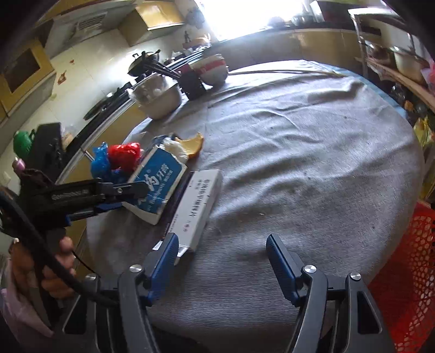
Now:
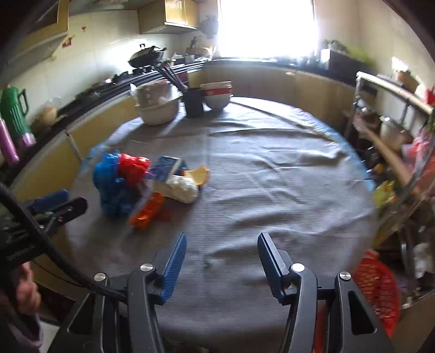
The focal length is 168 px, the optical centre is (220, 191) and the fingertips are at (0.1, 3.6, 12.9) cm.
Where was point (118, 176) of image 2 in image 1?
[113, 168]
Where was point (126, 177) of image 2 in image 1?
[120, 166]
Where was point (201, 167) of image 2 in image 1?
[197, 136]
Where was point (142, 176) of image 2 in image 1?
[134, 160]
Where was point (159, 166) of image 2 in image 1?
[151, 146]
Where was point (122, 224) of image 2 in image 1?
[126, 212]
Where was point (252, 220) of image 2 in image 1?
[252, 175]
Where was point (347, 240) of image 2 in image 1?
[388, 179]
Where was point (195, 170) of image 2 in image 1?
[189, 140]
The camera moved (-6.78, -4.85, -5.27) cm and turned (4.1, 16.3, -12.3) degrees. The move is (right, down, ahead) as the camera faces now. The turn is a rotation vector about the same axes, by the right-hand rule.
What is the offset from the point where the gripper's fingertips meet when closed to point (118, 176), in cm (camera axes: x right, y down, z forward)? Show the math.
In image 1: (113, 168)
Lens distortion: too large to triangulate
Depth by eye ≈ 23.7 cm
Right of the camera ≈ -16.7 cm
Down from the camera ≈ -2.4 cm
Offset = (right, down, depth) - fingertips = (-16.7, -2.4, 23.7) - (0.1, 3.6, 12.9) = (-16.8, -6.0, 10.8) cm
Is that point where the fingertips would close? no
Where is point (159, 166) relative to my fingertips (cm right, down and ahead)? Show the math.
In image 1: (151, 146)
Lens distortion: small
Corrected for the turn = (151, 146) rotated by (-4.1, -16.3, 12.3) degrees = (101, 131)
Disparity in x = 101 - 159 = -58 px
Pixels from centre = 101 - 220 = -119 px
Depth = (focal length · move right - pixels from centre · move ahead) / disparity = (168 · (-6.78) - (-119) · (-5.27)) / (-58) = (-1139.04 - 627.13) / (-58) = -1766.17 / (-58) = 30.5 cm
Right of the camera ≈ -11.7 cm
Down from the camera ≈ -4.9 cm
Offset = (right, down, depth) - fingertips = (-11.7, -4.9, 30.5) - (0.1, 3.6, 12.9) = (-11.8, -8.5, 17.6) cm
Is that point where the fingertips would close? no
